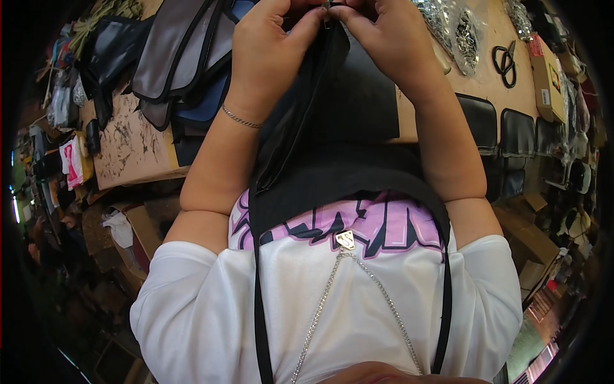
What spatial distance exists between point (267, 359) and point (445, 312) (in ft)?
0.52

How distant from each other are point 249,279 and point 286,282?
0.114 feet

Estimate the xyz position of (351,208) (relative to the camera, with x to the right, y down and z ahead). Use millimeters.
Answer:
(36, 17, 178)

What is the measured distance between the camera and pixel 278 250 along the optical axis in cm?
15.5

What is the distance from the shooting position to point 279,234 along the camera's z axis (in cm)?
17.5

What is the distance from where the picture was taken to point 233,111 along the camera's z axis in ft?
0.56

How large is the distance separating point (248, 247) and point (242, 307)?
2.34 inches

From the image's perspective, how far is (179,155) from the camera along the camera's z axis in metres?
0.31

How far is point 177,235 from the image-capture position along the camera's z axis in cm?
18.0

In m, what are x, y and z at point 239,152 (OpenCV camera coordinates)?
(-0.081, -0.041, 0.204)

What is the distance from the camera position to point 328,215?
0.587 ft

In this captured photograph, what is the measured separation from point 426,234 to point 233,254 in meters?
0.18

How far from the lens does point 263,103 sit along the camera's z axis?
0.546 feet

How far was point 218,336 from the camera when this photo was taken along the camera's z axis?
0.350ft

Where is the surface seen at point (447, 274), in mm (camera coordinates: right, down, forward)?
(133, 84, 147)

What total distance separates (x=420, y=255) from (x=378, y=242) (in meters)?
0.04

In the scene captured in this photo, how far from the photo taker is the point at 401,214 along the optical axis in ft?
0.58

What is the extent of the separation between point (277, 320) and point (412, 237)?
14.1 cm
